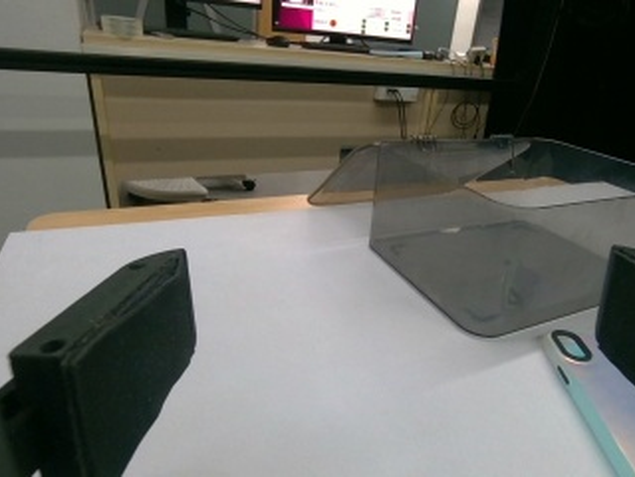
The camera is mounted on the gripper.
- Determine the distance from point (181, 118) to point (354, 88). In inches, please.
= 23.5
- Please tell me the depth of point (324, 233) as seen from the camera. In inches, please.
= 17.0
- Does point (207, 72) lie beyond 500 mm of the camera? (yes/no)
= yes
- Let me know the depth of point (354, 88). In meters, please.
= 1.531
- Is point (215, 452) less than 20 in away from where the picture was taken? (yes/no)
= yes
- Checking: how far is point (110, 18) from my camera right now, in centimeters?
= 121.5
